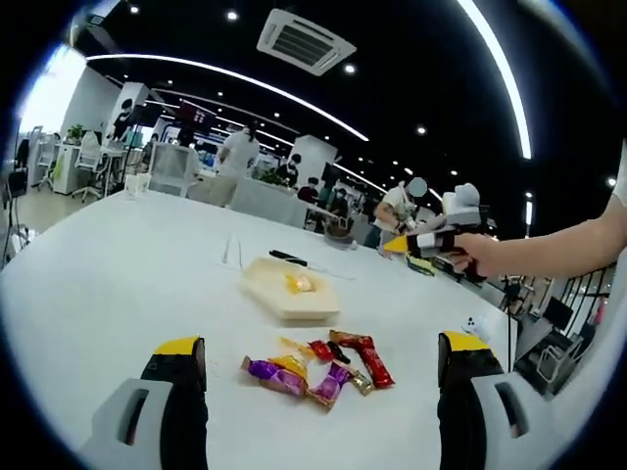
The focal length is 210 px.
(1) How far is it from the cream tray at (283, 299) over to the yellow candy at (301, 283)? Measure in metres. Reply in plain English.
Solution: The 3D distance between the cream tray at (283, 299) and the yellow candy at (301, 283) comes to 0.070 metres.
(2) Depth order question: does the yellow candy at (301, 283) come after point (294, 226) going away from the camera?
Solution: No
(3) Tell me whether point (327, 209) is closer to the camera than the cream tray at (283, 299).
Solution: No
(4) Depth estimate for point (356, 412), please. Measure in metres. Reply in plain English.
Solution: Point (356, 412) is at a depth of 0.189 metres.
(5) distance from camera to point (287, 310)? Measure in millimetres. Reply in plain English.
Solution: The camera sees point (287, 310) at a depth of 323 millimetres.
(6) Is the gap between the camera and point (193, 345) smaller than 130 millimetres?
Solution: Yes
